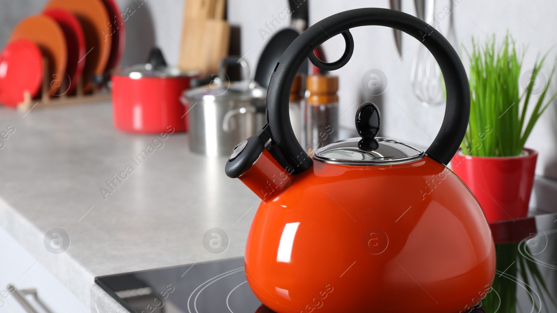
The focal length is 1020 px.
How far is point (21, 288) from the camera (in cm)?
122.4
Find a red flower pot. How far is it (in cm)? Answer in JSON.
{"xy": [499, 182], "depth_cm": 114.2}
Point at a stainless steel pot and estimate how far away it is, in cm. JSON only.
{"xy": [224, 111], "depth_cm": 152.9}
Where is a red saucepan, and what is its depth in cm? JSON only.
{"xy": [150, 97], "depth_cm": 170.0}
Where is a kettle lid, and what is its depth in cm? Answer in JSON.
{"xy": [368, 143], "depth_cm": 89.5}
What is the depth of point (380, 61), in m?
1.50
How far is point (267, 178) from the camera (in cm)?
87.8
